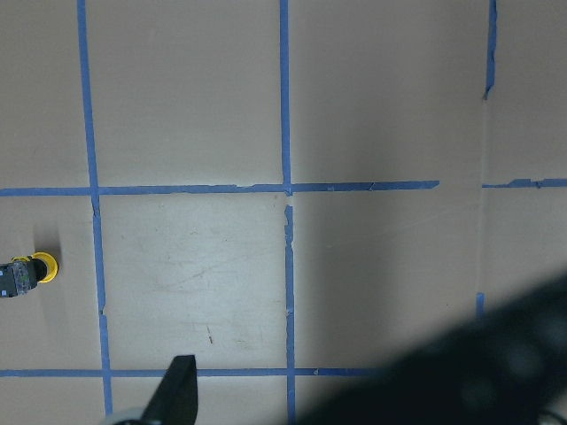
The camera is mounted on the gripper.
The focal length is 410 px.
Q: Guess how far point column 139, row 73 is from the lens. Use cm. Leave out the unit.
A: 49.6
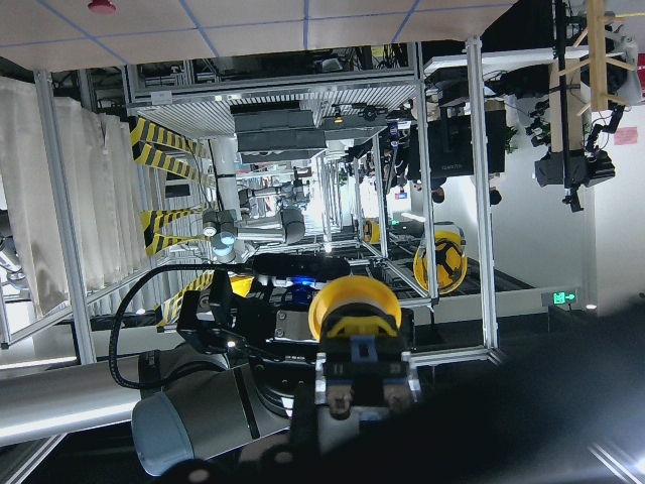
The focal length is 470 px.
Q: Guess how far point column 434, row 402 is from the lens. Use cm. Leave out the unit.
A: 10.6
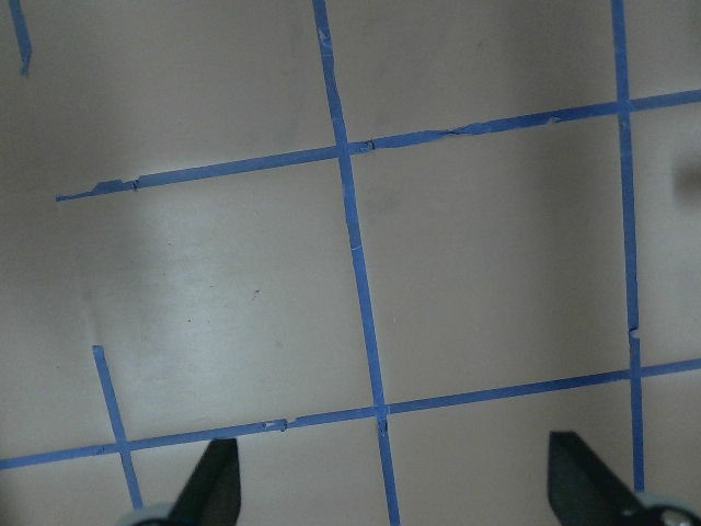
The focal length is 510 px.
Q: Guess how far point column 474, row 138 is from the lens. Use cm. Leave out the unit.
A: 43.2
